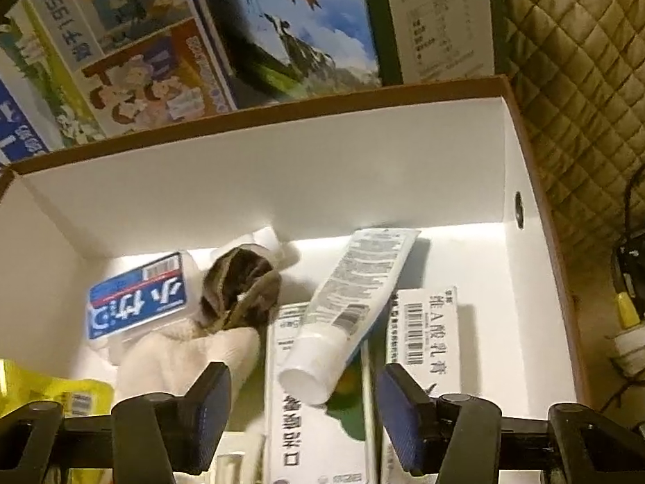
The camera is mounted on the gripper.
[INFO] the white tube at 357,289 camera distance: 29.5cm
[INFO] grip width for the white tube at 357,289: 3.6cm
